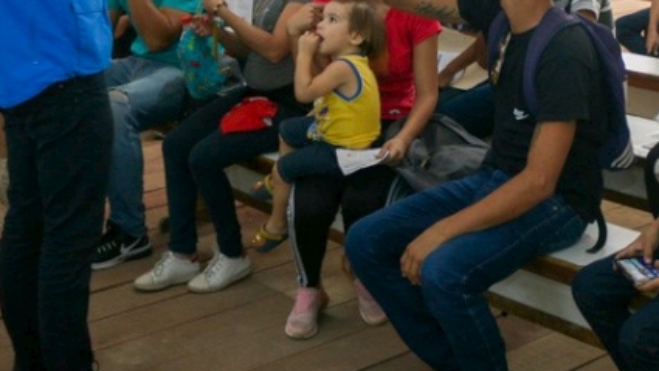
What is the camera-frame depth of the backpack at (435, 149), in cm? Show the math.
Opposite edges: (459, 124), (404, 194)
Physical size across the view ≈ 25.1 cm
Apparent size = √((459 - 404)² + (194 - 124)²) = 89 px
Focal length ≈ 1130 px
Depth = focal length · physical size / apparent size = 1130 · 25.1 / 89 = 318.7 cm
